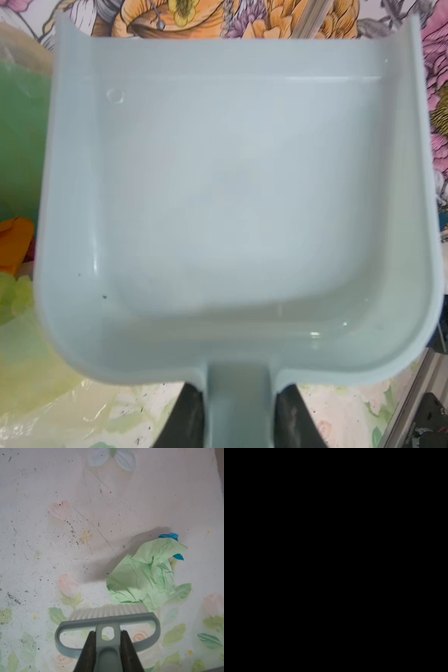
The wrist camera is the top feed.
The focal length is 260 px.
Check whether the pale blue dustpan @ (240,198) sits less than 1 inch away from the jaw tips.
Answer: no
